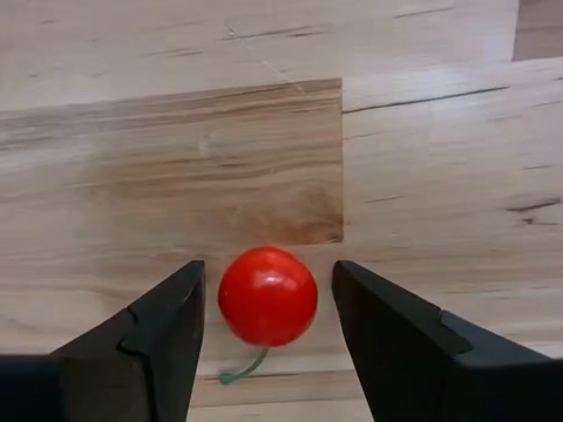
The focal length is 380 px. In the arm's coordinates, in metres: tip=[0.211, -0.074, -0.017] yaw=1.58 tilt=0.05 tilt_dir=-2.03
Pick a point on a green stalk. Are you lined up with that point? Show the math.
Green stalk: at (249, 371)
Spot straight below the gripper: (279, 280)
Gap right in the picture ≈ -0.009 m
Gap up in the picture ≈ -0.034 m
Picture right, in the arm's axes = (cos(yaw), sin(yaw)) = (cos(1.58), sin(1.58)) = (-0.009, 1.000)
Picture up, in the arm's axes = (-sin(yaw), cos(yaw)) = (-1.000, -0.009)
Move = gap right × picture right + gap up × picture up = -0.009 × (-0.009, 1.000) + (-0.034) × (-1.000, -0.009) = (0.034, -0.009) m
Target = tip + move = (0.211, -0.074) + (0.034, -0.009) = (0.245, -0.083) m
Distance to move = √(0.034² + (-0.009)²) = 0.035 m
Lined up (within 0.02 m)? 0.035 ≥ 0.02, so no
